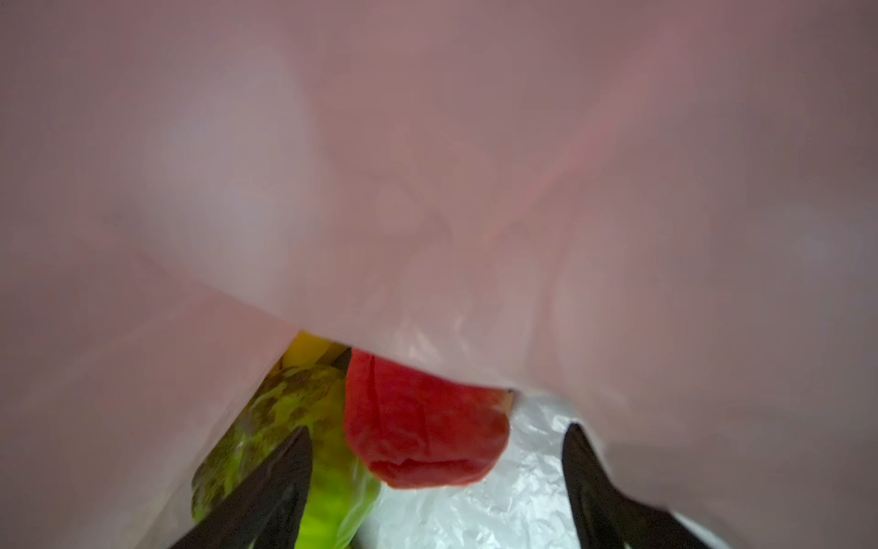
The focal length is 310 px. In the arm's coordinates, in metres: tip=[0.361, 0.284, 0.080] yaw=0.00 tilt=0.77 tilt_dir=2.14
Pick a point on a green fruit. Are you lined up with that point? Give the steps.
Green fruit: at (300, 397)
Spot straight below the gripper: (436, 438)
Offset right in the picture ≈ -0.063 m
Offset up in the picture ≈ 0.006 m
Picture right, in the arm's axes = (cos(yaw), sin(yaw)) = (cos(0.00), sin(0.00)) = (1.000, 0.000)
Picture up, in the arm's axes = (-sin(yaw), cos(yaw)) = (0.000, 1.000)
Move = offset right × picture right + offset up × picture up = -0.063 × (1.000, 0.000) + 0.006 × (0.000, 1.000) = (-0.063, 0.006) m
New position = tip + move = (0.361, 0.284) + (-0.063, 0.006) = (0.298, 0.290) m
Distance to move = √((-0.063)² + 0.006²) = 0.063 m
Lined up (within 0.02 m)? 0.063 ≥ 0.02, so no
